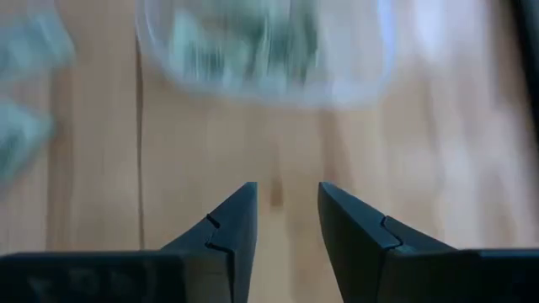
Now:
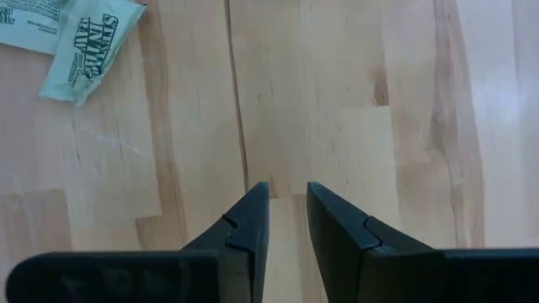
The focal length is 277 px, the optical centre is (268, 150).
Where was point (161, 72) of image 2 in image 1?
[65, 181]
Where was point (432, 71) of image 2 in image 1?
[322, 179]
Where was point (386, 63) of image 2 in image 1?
[282, 172]
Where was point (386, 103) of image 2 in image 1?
[282, 207]
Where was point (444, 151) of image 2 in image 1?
hidden
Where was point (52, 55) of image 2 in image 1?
out of view
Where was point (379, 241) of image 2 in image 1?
on the gripper
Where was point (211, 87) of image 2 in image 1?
[116, 194]
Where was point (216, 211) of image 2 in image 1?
out of view
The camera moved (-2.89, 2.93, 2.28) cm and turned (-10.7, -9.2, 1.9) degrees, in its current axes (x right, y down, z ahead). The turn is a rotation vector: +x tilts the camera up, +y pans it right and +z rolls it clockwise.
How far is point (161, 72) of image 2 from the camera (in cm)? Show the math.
Match in image 1: (65, 181)
Lens distortion: small
Without the rotation = (65, 181) rotated by (10.7, 9.2, -1.9) degrees = (128, 134)
Disparity in y = 134 − 72 = 62 px
Pixels from centre = 134 − 150 = -16 px
Depth = (focal length × move down − pixels from centre × move ahead) / disparity = (277 × 2.93 − (-16) × 2.28) / 62 = (811.61 − (-36.48)) / 62 = 848.09 / 62 = 13.7 cm
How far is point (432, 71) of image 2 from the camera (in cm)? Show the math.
Match in image 1: (322, 179)
Lens distortion: small
Without the rotation = (322, 179) rotated by (10.7, 9.2, -1.9) degrees = (370, 124)
Disparity in x = 370 − 432 = -62 px
Pixels from centre = 370 − 268 = 102 px
Depth = (focal length × move right − pixels from centre × move ahead) / disparity = (277 × (-2.89) − 102 × 2.28) / (-62) = (-800.53 − 232.56) / (-62) = -1033.09 / (-62) = 16.7 cm
